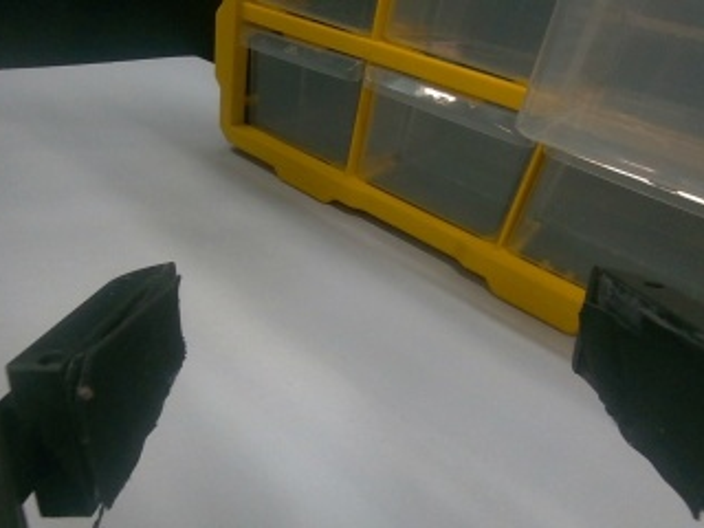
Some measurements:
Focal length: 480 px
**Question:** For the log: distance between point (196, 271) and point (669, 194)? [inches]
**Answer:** A straight line from point (196, 271) to point (669, 194) would be 9.7 in long.

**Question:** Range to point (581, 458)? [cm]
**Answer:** The camera is separated from point (581, 458) by 21.5 cm.

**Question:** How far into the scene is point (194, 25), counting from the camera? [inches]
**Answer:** The camera sees point (194, 25) at a depth of 25.2 in.

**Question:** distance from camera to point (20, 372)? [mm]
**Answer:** Along the camera's viewing axis, point (20, 372) is 59 mm out.

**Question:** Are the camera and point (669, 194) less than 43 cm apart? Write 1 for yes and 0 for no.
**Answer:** 1

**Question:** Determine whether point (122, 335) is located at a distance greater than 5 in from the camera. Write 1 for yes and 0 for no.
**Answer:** 0

